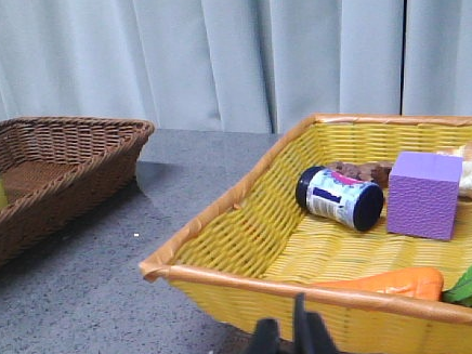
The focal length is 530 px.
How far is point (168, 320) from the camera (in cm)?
42.0
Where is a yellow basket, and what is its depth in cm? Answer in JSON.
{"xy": [253, 251], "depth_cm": 45.6}
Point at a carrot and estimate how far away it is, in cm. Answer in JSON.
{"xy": [417, 283], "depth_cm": 35.4}
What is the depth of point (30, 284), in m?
0.480
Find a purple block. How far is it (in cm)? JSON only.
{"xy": [424, 180], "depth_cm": 46.7}
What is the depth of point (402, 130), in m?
0.621
